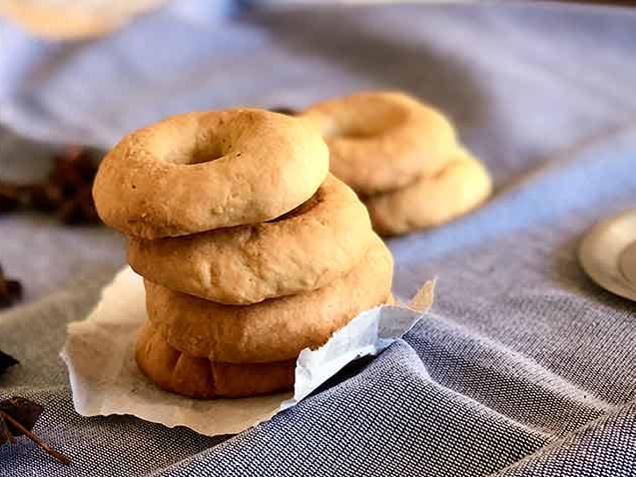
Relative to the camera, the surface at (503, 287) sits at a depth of 54.8cm.
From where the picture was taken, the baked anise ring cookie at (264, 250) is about 45.9cm away.
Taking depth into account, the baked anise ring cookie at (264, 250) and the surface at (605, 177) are 21.8cm apart.
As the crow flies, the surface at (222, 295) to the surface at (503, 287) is 13.0cm.
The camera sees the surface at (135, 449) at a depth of 47.0cm.
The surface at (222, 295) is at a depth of 46.0cm.
